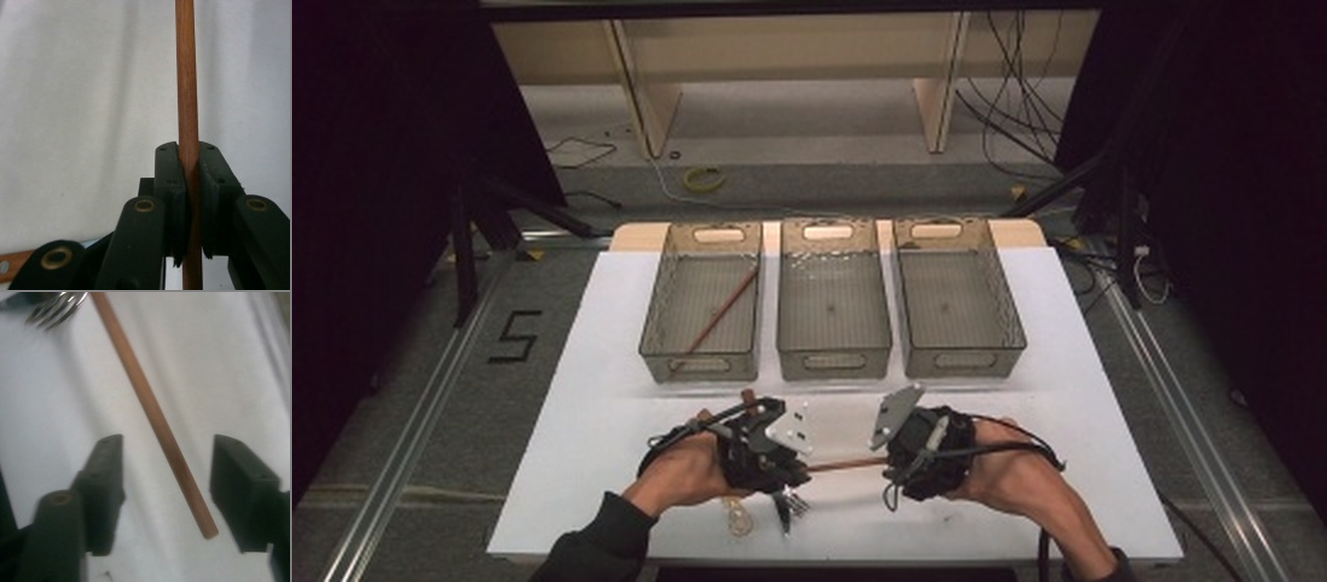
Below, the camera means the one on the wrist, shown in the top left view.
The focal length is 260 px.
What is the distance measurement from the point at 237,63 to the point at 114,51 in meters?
0.082

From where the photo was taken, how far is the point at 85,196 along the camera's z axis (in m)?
0.158

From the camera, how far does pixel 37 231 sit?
15.6 centimetres

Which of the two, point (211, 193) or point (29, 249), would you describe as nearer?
point (211, 193)

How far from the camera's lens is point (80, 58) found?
0.178 metres

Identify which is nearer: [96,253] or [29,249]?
[96,253]

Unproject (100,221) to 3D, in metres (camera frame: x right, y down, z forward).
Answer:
(-0.025, 0.045, 0.154)

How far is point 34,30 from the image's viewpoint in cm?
18.6

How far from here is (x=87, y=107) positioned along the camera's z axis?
0.170 metres

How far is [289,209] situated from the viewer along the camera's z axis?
0.480 feet

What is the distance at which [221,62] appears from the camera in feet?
0.557

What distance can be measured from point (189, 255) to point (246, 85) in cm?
12.1

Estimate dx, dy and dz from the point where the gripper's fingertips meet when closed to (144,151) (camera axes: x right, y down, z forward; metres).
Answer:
(-0.018, -0.004, 0.049)

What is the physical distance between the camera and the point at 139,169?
15.9 cm

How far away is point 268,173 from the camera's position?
0.152 metres

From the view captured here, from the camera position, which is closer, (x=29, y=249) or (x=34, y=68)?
(x=29, y=249)

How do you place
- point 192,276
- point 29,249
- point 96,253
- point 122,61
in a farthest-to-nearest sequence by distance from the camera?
point 122,61 → point 29,249 → point 192,276 → point 96,253

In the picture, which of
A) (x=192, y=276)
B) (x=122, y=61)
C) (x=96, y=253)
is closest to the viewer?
(x=96, y=253)

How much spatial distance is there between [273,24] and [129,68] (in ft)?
0.338

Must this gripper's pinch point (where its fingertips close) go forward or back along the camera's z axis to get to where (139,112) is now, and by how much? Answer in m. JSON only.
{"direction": "forward", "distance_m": 0.054}

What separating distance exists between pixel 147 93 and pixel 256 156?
78mm

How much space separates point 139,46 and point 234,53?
0.063 meters

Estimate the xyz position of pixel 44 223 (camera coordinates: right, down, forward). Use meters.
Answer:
(-0.059, 0.045, 0.157)

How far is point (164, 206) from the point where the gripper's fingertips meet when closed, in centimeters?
4.5

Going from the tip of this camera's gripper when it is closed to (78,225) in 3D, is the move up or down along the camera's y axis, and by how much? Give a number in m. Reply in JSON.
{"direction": "down", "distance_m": 0.039}

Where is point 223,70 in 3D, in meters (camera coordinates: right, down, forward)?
(0.051, -0.049, 0.168)
